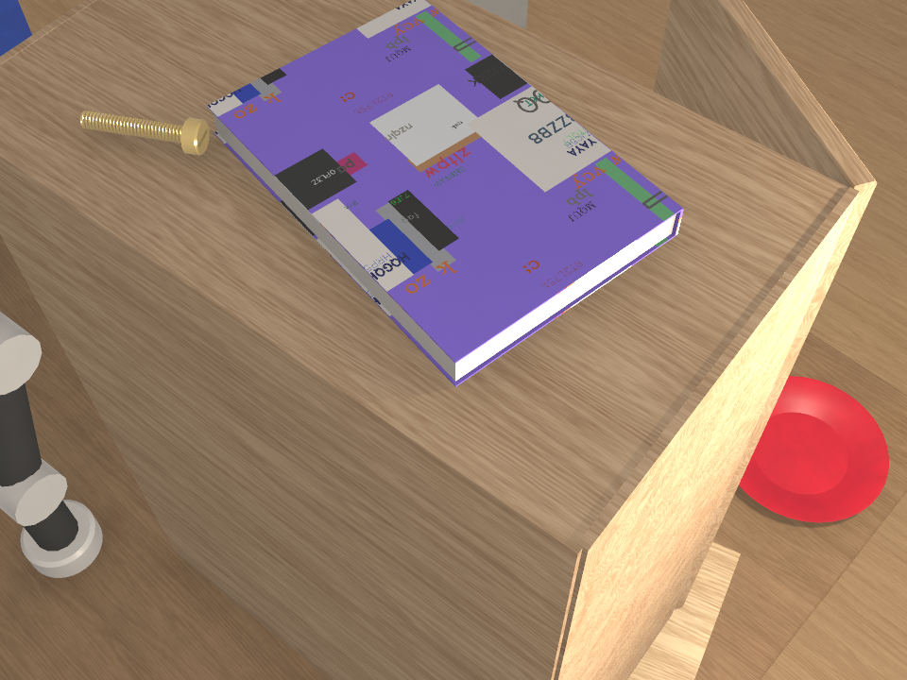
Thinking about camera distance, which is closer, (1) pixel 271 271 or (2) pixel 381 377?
(2) pixel 381 377

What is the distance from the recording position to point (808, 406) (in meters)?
1.193

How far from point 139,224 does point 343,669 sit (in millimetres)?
536

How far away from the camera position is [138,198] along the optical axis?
561mm

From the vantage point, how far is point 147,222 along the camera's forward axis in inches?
21.70

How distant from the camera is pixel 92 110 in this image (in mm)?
599

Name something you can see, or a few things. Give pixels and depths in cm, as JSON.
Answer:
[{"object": "book", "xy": [444, 183], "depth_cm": 53.7}, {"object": "plate", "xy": [817, 455], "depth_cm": 116.2}]

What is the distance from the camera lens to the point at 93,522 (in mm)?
1094

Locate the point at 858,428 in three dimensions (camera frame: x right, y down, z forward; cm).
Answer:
(44.2, 9.6, 117.2)

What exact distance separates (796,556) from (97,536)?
28.23 inches

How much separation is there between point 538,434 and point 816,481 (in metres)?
0.761

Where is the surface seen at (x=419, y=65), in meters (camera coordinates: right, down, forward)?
(-0.019, -0.150, 0.586)

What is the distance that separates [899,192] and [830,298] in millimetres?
338

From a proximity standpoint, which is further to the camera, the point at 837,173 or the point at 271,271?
the point at 837,173

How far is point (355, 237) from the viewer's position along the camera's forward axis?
0.517 m

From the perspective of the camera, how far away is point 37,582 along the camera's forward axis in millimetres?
1092

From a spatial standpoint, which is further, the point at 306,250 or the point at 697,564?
the point at 697,564

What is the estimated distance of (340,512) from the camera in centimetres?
62.6
